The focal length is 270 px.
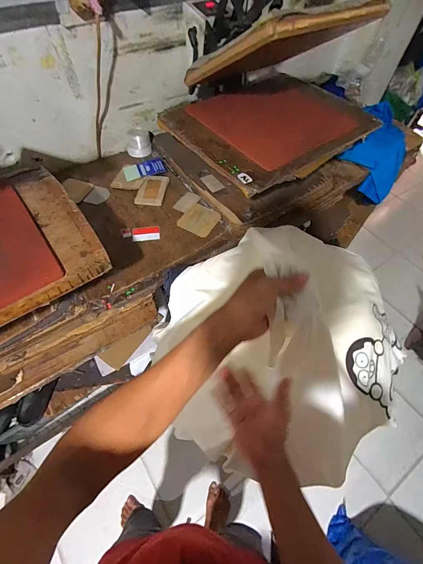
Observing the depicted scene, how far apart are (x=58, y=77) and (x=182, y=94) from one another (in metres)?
0.436

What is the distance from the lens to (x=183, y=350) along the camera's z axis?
319 millimetres

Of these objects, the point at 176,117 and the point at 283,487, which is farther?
the point at 176,117

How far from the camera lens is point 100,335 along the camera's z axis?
72.8 centimetres

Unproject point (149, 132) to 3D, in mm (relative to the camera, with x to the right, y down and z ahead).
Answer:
(-247, -595, 1086)

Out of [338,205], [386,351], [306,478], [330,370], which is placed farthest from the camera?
[338,205]

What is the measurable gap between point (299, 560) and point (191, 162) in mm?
1038

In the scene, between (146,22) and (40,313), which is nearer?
(40,313)

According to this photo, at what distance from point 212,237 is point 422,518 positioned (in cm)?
151.0

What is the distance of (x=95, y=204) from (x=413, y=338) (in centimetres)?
180.3

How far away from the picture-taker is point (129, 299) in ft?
2.423

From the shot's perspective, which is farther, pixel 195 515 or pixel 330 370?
pixel 195 515

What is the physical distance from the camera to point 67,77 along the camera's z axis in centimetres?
83.4

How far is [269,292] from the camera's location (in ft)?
1.065

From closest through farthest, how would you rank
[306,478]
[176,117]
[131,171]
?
[306,478] → [176,117] → [131,171]

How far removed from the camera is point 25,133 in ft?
2.867

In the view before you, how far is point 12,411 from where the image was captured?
1.056 meters

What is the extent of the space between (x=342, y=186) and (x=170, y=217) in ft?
2.170

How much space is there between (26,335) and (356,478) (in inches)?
57.86

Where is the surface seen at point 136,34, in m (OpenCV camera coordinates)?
(-0.237, -0.783, 0.865)

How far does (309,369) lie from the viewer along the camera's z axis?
40.2cm

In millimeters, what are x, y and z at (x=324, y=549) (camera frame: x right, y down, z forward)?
(140, 330, 337)

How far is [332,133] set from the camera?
0.845 meters
